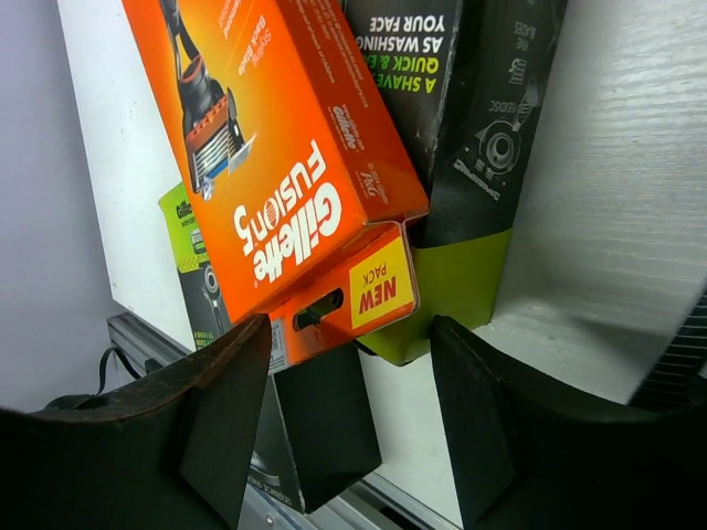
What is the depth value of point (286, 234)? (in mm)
Along the camera's viewing axis, point (286, 234) is 130 millimetres out.

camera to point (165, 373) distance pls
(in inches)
Along the camera's viewing axis, point (165, 373) is 3.6 inches out.

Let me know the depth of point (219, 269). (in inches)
In this image, the depth of point (219, 269) is roughly 6.8 inches.

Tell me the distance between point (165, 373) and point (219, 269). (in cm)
Straight-line distance, point (165, 373) to point (219, 269): 8.5 centimetres.

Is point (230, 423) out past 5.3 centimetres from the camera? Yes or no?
Yes.

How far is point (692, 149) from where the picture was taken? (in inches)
In this image, the depth of point (692, 149) is roughly 4.6 inches.

